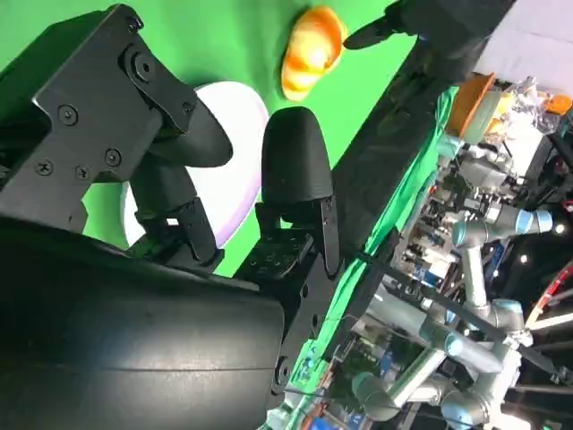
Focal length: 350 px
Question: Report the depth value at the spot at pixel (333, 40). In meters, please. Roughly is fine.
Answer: 0.37 meters

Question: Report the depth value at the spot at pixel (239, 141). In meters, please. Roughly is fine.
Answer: 0.38 meters

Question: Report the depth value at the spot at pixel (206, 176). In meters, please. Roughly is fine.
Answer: 0.37 meters

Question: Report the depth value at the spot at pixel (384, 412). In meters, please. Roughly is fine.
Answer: 1.09 meters

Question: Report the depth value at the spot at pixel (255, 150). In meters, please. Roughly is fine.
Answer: 0.41 meters

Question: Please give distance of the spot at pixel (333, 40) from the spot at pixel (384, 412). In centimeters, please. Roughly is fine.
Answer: 112 centimeters

